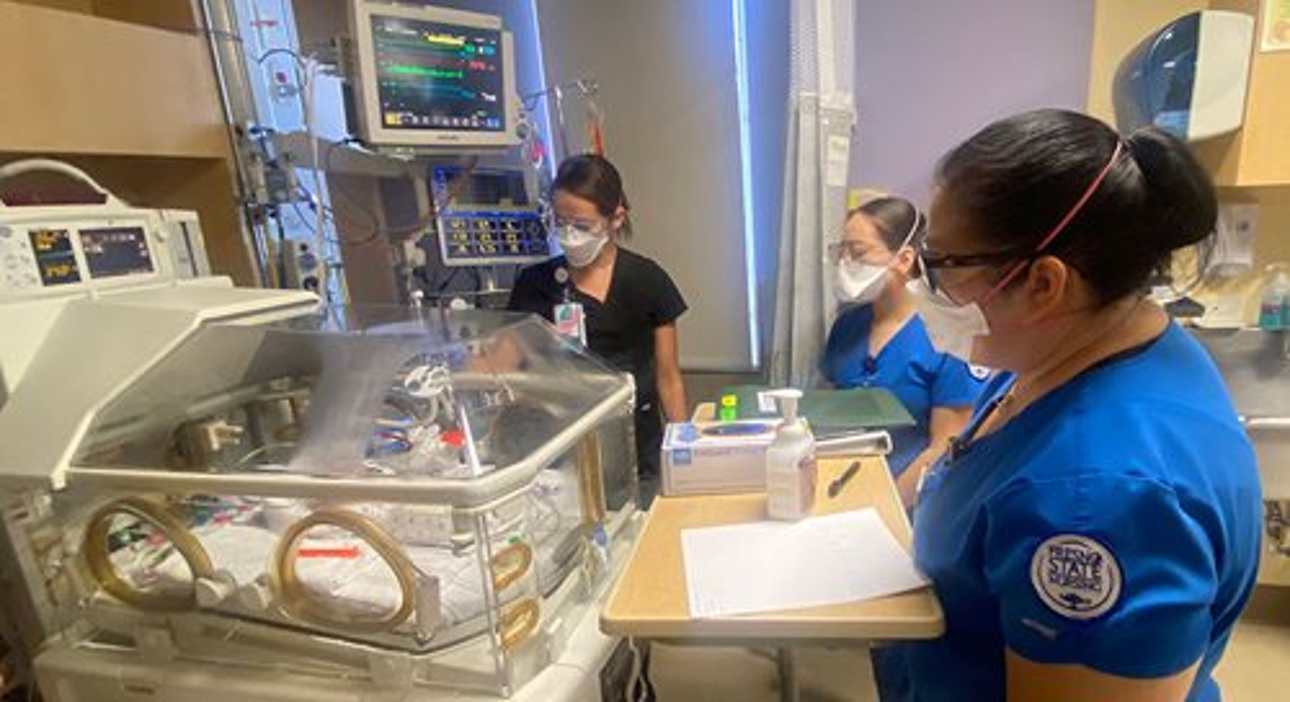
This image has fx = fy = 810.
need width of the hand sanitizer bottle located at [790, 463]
roughly 61 millimetres
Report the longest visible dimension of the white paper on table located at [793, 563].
roughly 263 millimetres
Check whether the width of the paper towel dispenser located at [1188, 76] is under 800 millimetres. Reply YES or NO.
YES
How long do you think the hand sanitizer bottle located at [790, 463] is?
roughly 169 millimetres
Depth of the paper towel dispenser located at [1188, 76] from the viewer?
roughly 1716 millimetres
